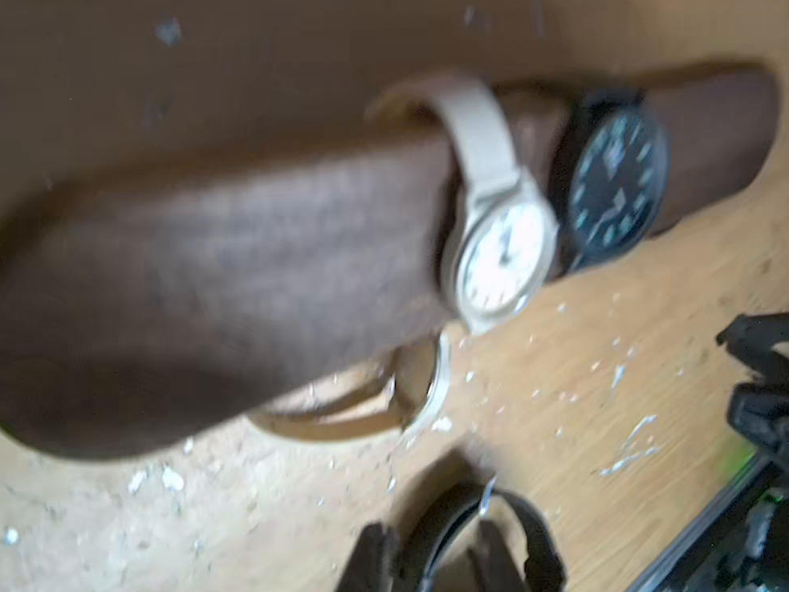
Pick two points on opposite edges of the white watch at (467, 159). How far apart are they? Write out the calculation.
Physical span ~ 5.7 cm
Opposite edges: (439, 73), (517, 312)
Span in pixels = sqrt((517 - 439)**2 + (312 - 73)**2) = 251 px
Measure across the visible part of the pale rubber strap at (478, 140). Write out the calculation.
Physical span ~ 3.3 cm
Opposite edges: (405, 81), (520, 173)
Span in pixels = sqrt((520 - 405)**2 + (173 - 81)**2) = 147 px
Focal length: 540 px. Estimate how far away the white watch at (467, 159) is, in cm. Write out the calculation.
Distance = focal length * physical span / span in pixels = 540 * 5.7 / 251 = 12.3 cm
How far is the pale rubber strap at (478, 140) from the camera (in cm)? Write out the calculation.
Distance = focal length * physical span / span in pixels = 540 * 3.3 / 147 = 12.1 cm
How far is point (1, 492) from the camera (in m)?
0.150
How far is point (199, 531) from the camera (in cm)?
18.1
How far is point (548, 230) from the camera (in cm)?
13.2
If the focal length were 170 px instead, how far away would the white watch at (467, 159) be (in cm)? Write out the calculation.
Distance = focal length * physical span / span in pixels = 170 * 5.7 / 251 = 3.9 cm
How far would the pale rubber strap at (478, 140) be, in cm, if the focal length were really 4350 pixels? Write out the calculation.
Distance = focal length * physical span / span in pixels = 4350 * 3.3 / 147 = 97.7 cm
